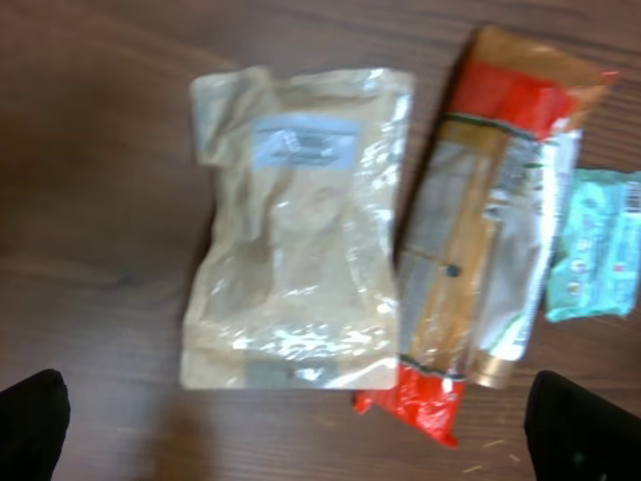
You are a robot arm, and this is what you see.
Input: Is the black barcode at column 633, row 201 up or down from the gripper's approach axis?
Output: Down.
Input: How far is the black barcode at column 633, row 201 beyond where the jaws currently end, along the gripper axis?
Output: About 261 mm.
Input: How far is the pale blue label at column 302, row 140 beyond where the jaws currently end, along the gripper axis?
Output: About 208 mm.
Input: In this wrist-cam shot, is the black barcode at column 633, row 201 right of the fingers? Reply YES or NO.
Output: YES
